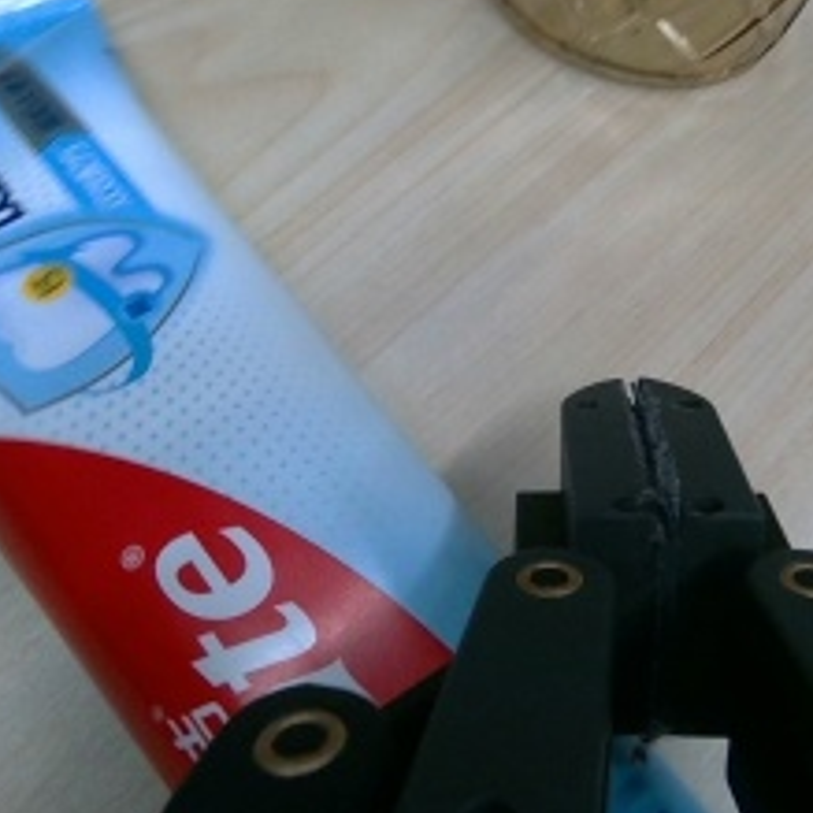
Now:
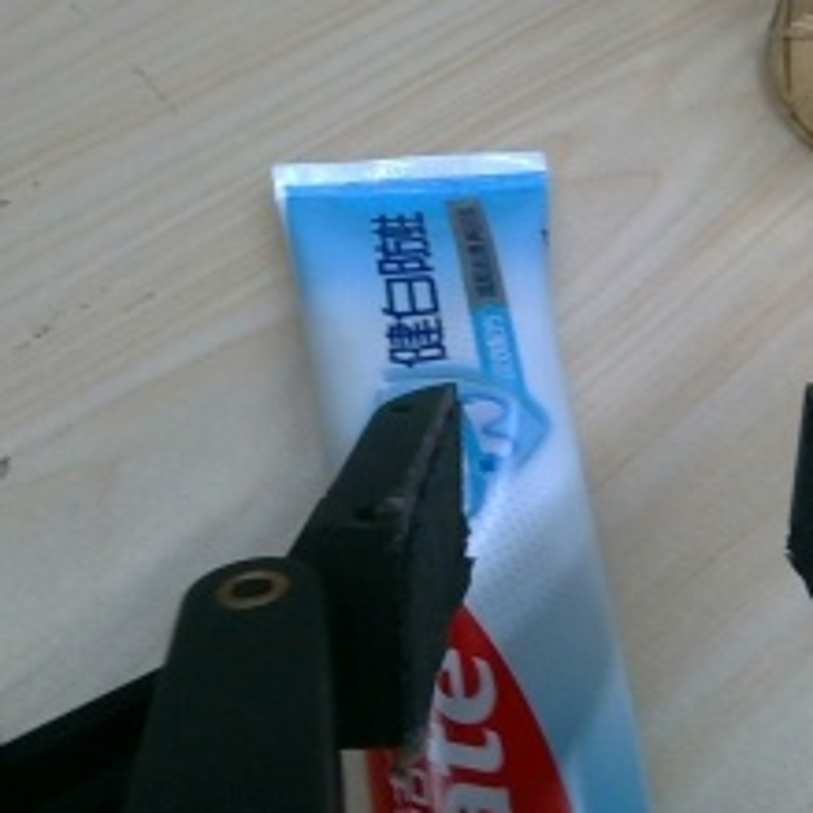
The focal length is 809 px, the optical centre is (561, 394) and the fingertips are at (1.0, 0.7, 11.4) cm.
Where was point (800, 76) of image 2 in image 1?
out of view
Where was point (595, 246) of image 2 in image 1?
[235, 166]
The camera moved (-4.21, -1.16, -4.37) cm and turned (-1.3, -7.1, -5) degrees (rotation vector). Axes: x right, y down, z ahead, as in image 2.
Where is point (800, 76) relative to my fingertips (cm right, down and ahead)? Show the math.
Same point in image 1: out of view, so can't triangulate
Depth by eye ≈ 19.2 cm
Right of the camera = (x - centre x) * depth / focal length = (800 - 561) * 19.2 / 809 = 5.7 cm
Down from the camera = (y - centre y) * depth / focal length = (76 - 394) * 19.2 / 809 = -7.5 cm
Offset = (right, down, depth) - fingertips = (5.7, -7.5, 19.2) - (1.0, 0.7, 11.4) = (4.7, -8.2, 7.8) cm
Between the fingers? no
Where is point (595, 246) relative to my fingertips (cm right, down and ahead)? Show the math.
Same point in image 1: (235, 166)
Lens distortion: small
Corrected for the turn = (235, 166) rotated by (1.3, 7.1, 5) degrees = (365, 133)
Parallax in x = 365 - 595 = -230 px
Pixels from centre = 365 - 561 = -196 px
Depth = (focal length * move right - pixels from centre * move ahead) / parallax = (809 * (-4.21) - (-196) * (-4.37)) / (-230) = (-3405.89 - 856.52) / (-230) = -4262.41 / (-230) = 18.5 cm
Right of the camera = (x - centre x) * depth / focal length = (595 - 561) * 18.5 / 809 = 0.8 cm
Down from the camera = (y - centre y) * depth / focal length = (246 - 394) * 18.5 / 809 = -3.4 cm
Offset = (right, down, depth) - fingertips = (0.8, -3.4, 18.5) - (1.0, 0.7, 11.4) = (-0.2, -4.1, 7.1) cm
Between the fingers? no
